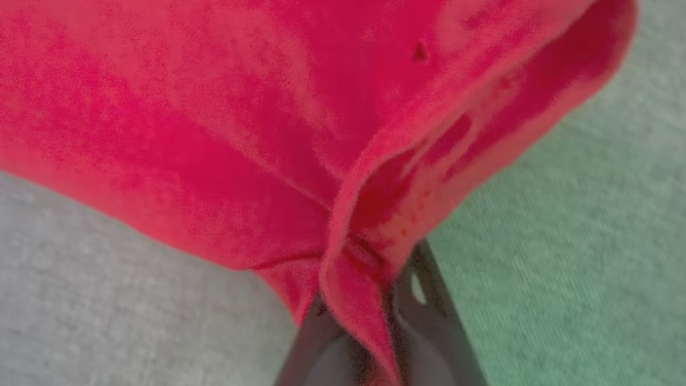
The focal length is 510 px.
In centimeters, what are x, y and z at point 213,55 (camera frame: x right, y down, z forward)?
(-2.5, -2.7, 10.0)

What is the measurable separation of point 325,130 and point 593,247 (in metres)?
0.061

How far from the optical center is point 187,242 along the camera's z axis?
0.108 metres

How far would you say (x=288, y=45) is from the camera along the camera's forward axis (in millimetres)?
97

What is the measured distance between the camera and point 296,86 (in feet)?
0.319

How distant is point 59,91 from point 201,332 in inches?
2.33

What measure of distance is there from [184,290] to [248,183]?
0.030 m

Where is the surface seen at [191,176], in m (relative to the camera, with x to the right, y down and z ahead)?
(-0.031, -0.004, 0.106)

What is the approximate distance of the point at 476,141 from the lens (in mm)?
93

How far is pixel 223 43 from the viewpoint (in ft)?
0.327

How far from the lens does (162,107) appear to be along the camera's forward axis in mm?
105

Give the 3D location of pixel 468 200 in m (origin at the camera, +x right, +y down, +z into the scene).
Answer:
(0.026, 0.002, 0.105)

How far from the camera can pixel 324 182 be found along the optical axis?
0.100 m

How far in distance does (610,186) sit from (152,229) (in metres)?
0.096

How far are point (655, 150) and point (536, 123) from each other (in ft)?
0.102

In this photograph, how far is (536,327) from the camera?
0.106m

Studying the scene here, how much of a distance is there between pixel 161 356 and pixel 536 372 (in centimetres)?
8.3

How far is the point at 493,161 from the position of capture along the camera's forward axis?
9.3 cm
